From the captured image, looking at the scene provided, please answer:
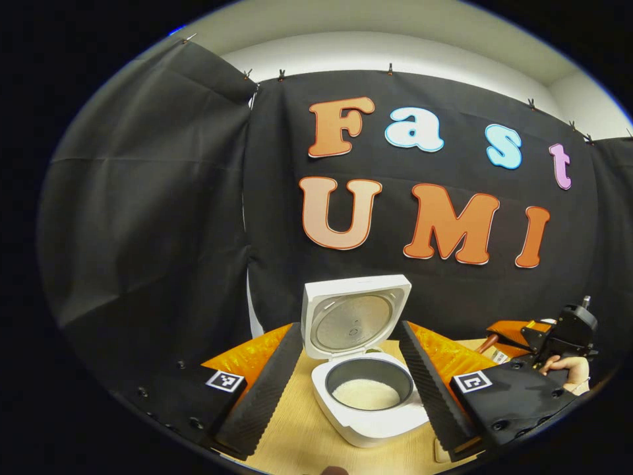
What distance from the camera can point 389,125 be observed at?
27.78 inches

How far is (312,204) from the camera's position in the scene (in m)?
0.861

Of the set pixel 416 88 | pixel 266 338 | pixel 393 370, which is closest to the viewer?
pixel 266 338

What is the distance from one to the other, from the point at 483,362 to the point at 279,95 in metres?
1.238

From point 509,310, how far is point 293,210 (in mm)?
1142

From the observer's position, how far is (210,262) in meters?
0.791

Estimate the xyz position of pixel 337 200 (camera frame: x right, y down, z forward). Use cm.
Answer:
(8.2, -16.8, 82.0)

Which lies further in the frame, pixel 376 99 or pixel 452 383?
pixel 376 99

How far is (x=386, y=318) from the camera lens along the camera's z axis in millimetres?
433

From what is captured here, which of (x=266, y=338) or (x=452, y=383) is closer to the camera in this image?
(x=452, y=383)

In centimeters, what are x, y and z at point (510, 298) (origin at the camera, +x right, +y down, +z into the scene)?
(83.9, 31.3, 59.8)

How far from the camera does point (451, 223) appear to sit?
0.664 m

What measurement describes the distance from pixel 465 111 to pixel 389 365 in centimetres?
109.0

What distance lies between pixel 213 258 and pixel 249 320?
17.93 inches

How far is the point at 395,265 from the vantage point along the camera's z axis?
2.525ft

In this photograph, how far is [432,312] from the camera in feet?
2.402

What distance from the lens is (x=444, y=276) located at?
701mm

